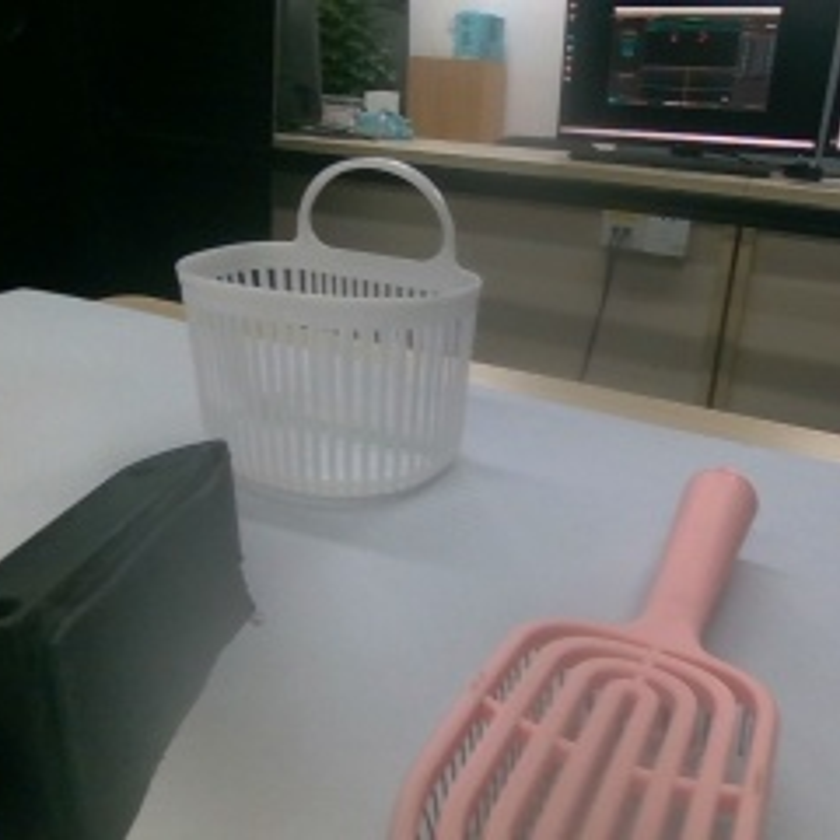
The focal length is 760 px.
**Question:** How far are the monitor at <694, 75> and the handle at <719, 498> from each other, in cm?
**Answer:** 163.5cm

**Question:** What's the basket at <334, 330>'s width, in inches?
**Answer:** 4.9in

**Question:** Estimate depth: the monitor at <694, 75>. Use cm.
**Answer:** 168.9cm

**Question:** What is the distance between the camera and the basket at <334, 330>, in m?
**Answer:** 0.303m

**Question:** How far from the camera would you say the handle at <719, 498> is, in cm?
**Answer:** 29.5cm

